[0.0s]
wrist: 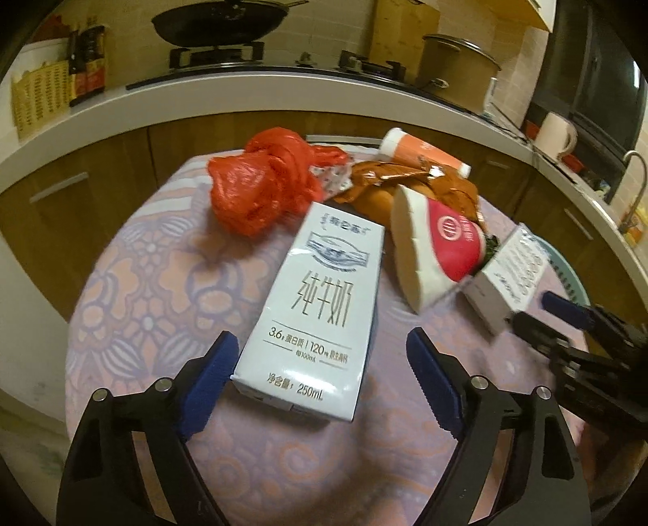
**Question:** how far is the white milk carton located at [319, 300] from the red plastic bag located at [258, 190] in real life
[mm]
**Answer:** 75 millimetres.

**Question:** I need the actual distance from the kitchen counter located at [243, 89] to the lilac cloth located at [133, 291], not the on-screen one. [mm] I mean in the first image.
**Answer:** 255 millimetres.

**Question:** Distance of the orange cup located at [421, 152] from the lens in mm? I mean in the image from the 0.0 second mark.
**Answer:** 273 millimetres.

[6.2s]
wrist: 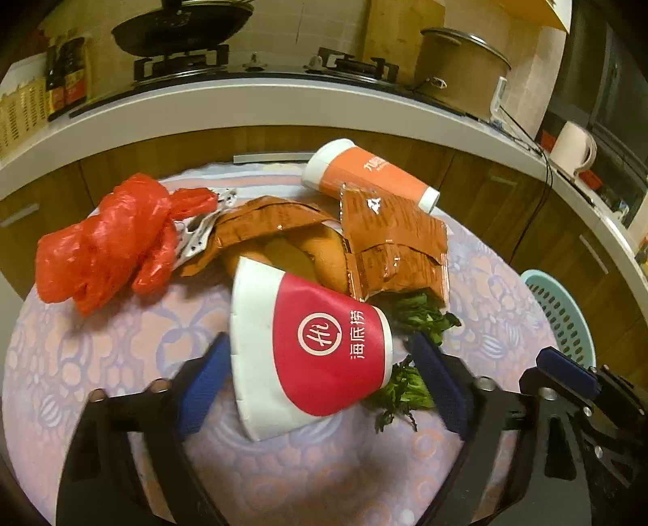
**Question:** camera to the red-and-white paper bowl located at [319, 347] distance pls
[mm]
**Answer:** 108 millimetres.

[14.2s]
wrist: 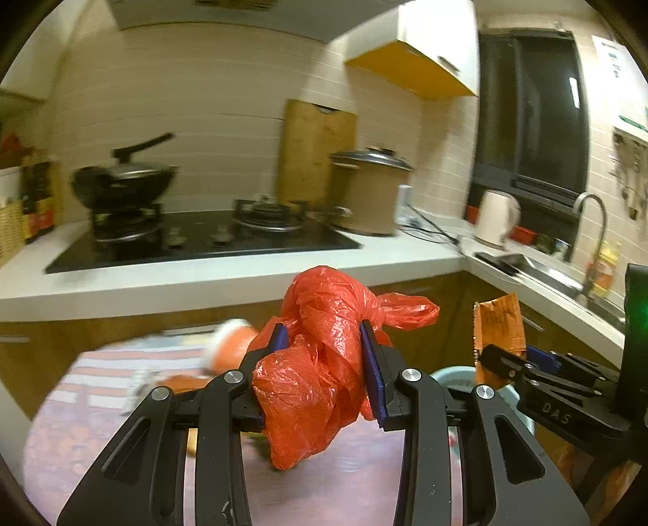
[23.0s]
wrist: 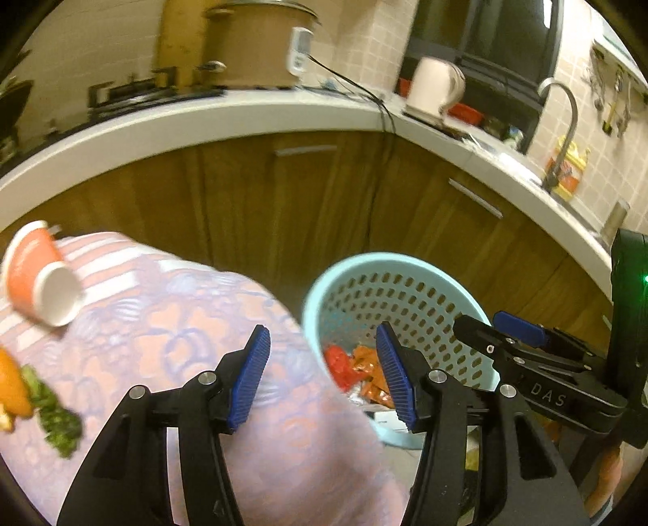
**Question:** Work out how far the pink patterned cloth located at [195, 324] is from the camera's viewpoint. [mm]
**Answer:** 167 millimetres.

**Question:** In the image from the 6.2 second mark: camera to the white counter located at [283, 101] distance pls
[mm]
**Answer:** 226 millimetres.

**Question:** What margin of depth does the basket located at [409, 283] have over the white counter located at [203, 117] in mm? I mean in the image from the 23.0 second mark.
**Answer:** 132 millimetres.

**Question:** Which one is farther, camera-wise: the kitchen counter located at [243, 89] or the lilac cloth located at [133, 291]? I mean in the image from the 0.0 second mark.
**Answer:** The kitchen counter.

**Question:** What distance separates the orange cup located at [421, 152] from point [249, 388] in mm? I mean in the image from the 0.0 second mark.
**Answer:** 309 millimetres.

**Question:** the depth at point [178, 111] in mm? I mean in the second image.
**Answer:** 192 millimetres.

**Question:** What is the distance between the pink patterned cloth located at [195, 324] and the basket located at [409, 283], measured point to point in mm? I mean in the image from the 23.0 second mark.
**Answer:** 314 millimetres.

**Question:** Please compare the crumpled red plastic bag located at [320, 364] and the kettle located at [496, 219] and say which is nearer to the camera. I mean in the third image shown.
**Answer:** The crumpled red plastic bag.

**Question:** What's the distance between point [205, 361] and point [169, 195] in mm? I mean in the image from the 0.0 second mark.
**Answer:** 192 millimetres.

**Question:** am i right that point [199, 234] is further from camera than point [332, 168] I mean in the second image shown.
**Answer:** Nope.

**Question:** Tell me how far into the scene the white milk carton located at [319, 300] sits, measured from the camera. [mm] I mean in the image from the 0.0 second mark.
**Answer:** 119 millimetres.

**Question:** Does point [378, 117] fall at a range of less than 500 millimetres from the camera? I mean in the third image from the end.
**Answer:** Yep.

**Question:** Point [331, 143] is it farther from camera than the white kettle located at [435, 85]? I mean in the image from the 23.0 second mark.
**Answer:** Nope.

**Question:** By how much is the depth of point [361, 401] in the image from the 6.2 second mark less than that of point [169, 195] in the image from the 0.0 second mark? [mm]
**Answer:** 70 millimetres.

